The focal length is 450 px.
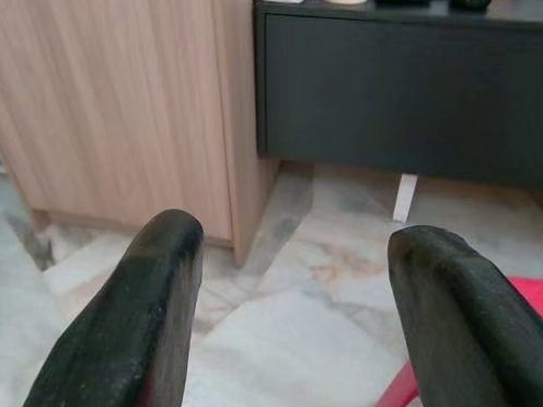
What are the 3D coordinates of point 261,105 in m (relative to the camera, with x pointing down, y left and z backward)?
(-0.209, 0.022, -0.962)

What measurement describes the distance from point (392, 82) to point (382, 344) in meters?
0.52

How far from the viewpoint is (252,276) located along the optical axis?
104.1cm

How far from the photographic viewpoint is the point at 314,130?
971mm

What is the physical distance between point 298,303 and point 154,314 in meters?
0.94

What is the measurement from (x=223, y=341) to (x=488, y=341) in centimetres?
89.2

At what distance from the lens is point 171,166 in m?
0.91

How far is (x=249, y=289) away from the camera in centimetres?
101.2

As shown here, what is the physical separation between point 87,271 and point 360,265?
0.65m

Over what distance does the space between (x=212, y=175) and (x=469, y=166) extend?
53.5cm

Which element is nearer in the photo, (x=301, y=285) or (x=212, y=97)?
(x=212, y=97)

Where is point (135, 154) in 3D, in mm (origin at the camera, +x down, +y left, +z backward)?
(-100, 280, -917)

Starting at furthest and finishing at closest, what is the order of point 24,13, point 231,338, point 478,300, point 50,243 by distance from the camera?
point 50,243 > point 231,338 > point 24,13 > point 478,300

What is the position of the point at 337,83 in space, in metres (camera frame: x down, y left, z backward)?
(-0.238, -0.132, -0.897)

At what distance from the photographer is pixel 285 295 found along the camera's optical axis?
1.00 metres

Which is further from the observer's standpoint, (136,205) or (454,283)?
(136,205)

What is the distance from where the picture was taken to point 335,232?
1155 millimetres

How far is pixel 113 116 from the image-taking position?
866mm

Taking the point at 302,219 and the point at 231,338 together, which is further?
the point at 302,219

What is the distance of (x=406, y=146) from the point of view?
947 millimetres

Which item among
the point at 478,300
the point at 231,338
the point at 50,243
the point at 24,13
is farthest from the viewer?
the point at 50,243

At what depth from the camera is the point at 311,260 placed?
1079mm

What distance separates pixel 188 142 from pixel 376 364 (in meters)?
0.57
